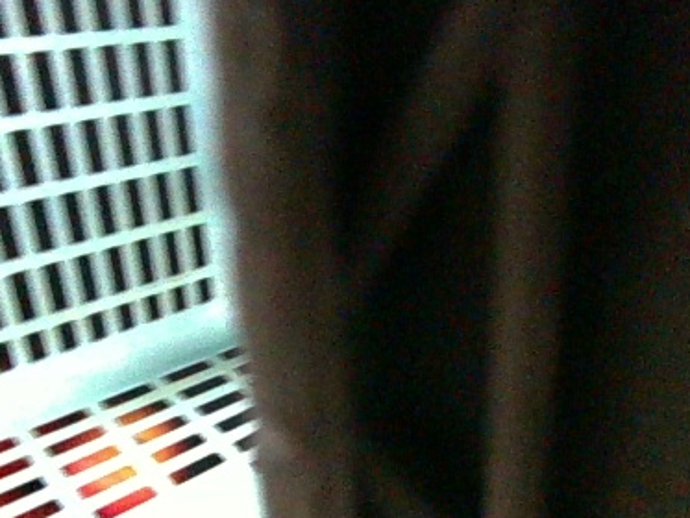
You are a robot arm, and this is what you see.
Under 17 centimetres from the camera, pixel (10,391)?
Nope
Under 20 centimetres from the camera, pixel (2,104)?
Nope
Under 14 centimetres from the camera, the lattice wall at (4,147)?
Nope
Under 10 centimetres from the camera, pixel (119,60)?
Nope
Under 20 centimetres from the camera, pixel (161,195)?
Nope
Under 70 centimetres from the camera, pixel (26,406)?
Yep
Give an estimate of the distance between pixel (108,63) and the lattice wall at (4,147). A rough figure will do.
Roughly 5 centimetres in a straight line.
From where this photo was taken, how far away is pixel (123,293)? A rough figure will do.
Depth: 31 centimetres.
